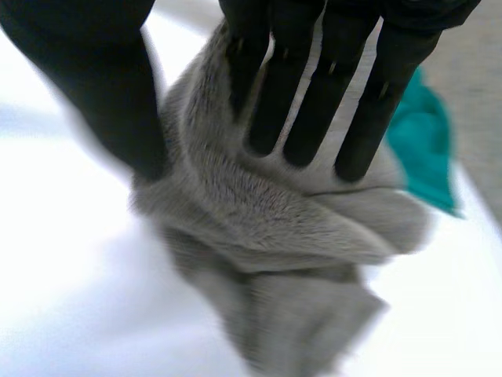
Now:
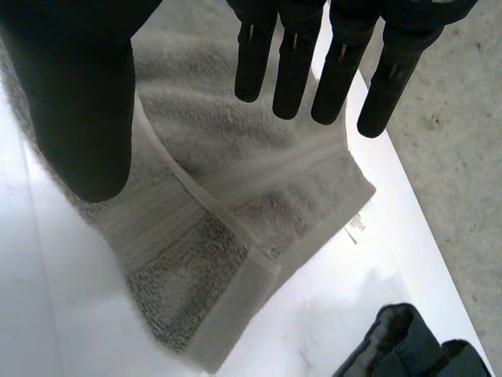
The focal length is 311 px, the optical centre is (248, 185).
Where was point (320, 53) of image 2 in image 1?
[464, 225]
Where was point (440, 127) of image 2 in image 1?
out of view
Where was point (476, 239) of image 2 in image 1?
out of view
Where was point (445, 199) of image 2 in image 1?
out of view
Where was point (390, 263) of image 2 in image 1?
out of view
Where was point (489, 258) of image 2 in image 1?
out of view
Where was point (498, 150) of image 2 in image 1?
out of view
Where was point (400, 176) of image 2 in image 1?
out of view
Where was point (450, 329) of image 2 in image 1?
out of view
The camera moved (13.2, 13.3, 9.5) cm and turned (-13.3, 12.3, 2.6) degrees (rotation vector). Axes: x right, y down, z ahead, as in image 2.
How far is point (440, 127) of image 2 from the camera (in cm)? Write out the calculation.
In image 1: out of view, so can't triangulate
Depth by eye ≈ 50.0 cm
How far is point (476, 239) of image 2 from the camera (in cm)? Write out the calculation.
In image 1: out of view, so can't triangulate
Depth by eye ≈ 47.8 cm
